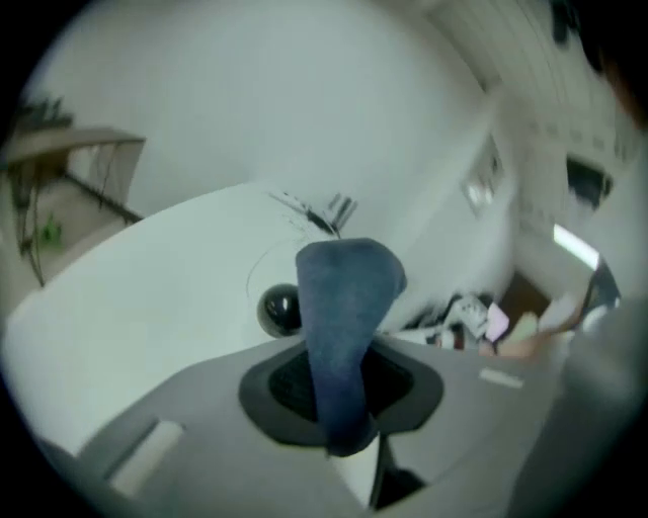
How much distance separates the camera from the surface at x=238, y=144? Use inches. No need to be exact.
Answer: Depth: 27 inches.
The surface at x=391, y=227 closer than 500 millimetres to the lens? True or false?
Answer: false
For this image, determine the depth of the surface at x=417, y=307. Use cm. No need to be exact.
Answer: Close to 136 centimetres.
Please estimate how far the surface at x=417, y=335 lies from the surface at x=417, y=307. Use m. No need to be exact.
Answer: Approximately 1.43 metres.
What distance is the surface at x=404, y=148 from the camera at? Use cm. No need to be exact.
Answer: Around 81 centimetres.
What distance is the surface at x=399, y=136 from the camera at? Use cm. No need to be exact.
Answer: 77 centimetres from the camera.
